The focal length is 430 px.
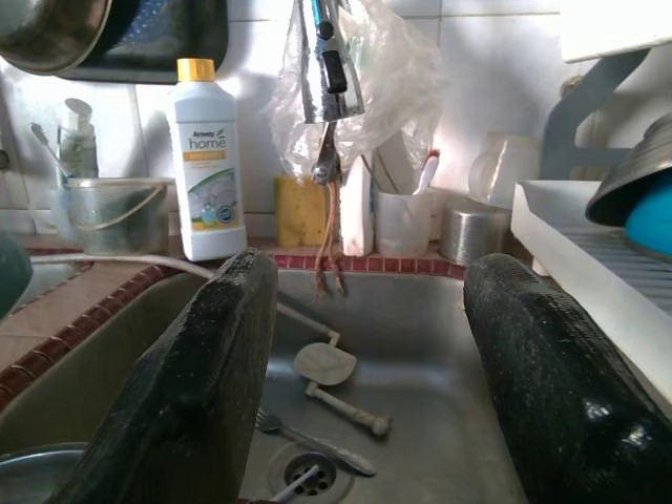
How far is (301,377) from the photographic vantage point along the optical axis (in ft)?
1.745

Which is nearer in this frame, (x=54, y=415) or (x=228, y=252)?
(x=54, y=415)

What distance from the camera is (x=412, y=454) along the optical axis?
0.439 meters

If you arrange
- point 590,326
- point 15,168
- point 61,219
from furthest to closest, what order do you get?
point 15,168 → point 61,219 → point 590,326

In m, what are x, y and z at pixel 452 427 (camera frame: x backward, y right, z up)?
(-0.470, 0.128, -0.206)

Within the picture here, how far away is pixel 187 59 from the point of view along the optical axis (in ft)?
1.535

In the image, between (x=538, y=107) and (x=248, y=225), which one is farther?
(x=248, y=225)

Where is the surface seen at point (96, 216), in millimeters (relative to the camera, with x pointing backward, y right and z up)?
(-483, -279, 31)

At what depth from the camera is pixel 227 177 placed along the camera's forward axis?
1.634ft

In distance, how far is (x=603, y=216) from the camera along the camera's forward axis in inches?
17.86

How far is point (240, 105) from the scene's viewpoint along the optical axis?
55.4 cm

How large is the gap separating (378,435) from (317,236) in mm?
252

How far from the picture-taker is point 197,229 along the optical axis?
0.500 metres

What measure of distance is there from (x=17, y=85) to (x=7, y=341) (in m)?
0.407

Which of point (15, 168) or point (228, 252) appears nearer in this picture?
point (228, 252)

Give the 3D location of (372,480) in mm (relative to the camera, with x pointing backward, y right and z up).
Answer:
(-411, 33, -232)

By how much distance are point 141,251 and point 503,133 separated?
18.09 inches

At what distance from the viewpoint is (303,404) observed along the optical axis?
1.651 feet

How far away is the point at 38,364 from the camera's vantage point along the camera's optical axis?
32.6 centimetres

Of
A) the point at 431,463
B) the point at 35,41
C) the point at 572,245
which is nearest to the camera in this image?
the point at 572,245

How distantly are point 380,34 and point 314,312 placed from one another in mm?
326

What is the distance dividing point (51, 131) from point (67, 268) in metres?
0.207

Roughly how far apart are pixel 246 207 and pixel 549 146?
392mm
